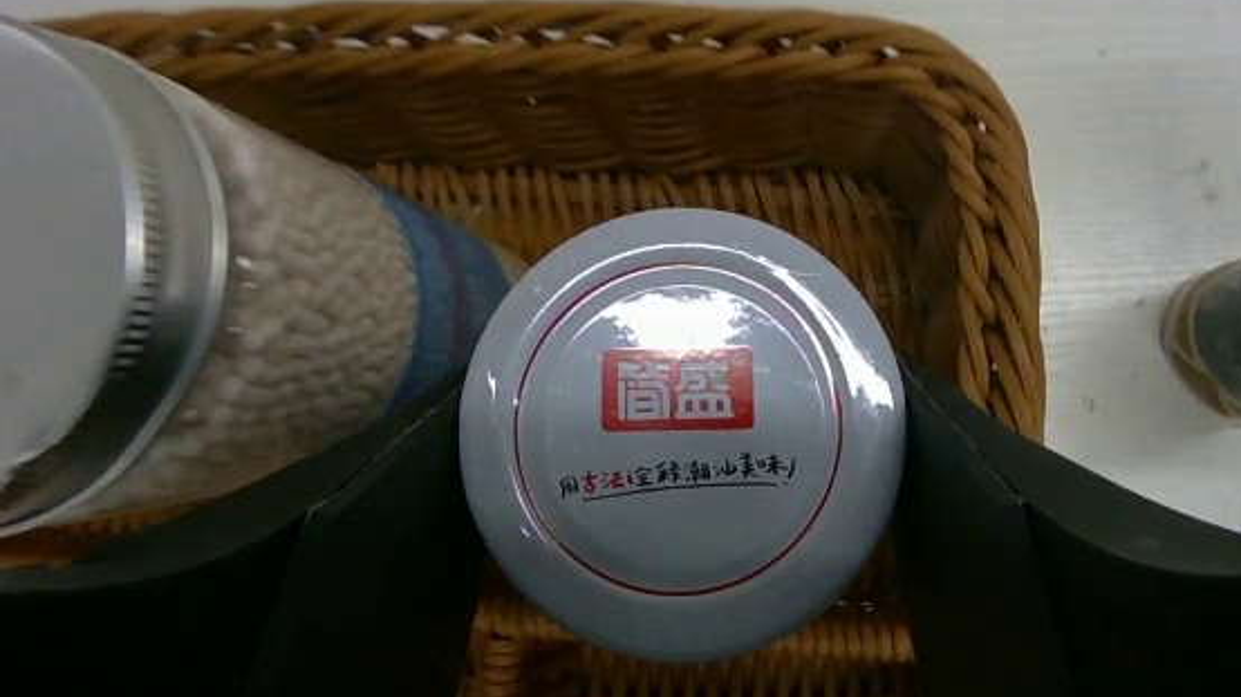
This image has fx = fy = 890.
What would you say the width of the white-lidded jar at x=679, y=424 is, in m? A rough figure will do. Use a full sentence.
The white-lidded jar at x=679, y=424 is roughly 0.06 m across.
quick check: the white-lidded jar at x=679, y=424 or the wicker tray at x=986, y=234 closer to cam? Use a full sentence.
Weighing the white-lidded jar at x=679, y=424 against the wicker tray at x=986, y=234 for camera distance, the nearer is the white-lidded jar.
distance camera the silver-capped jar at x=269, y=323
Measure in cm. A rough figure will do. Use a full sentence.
From the lens, the silver-capped jar at x=269, y=323 is about 11 cm away.
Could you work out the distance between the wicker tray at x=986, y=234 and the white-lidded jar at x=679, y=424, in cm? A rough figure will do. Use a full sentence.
A string stretched from the wicker tray at x=986, y=234 to the white-lidded jar at x=679, y=424 would measure 9 cm.
